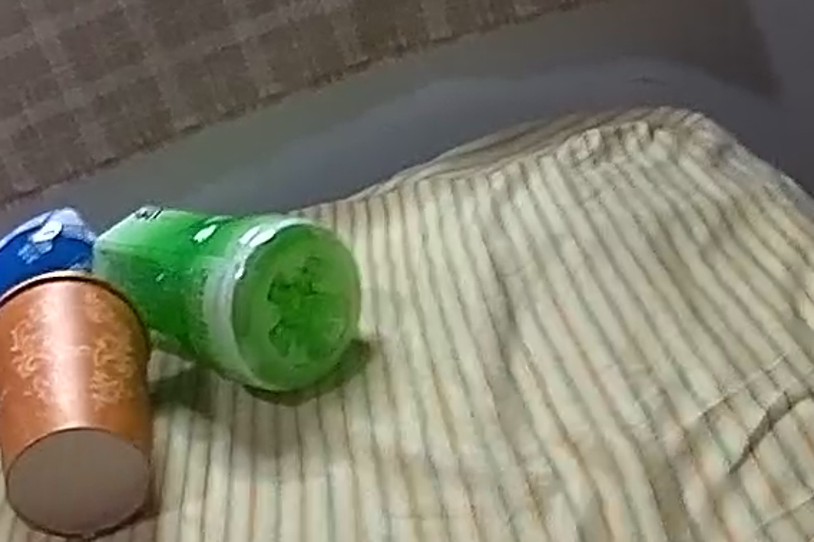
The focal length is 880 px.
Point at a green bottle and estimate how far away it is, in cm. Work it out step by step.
Pixel: (248, 294)
Edge pixels: (221, 373), (231, 215)
Size in the image = √((231 - 221)² + (373 - 215)²) = 158 px
Real size ≈ 5.9 cm
Distance from the camera = focal length × real size / size in the image = 880 × 5.9 / 158 = 32.9 cm
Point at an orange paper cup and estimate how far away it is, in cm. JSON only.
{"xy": [65, 346], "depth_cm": 30.6}
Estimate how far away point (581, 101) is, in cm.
47.2
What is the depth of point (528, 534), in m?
0.246
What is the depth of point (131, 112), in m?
0.444
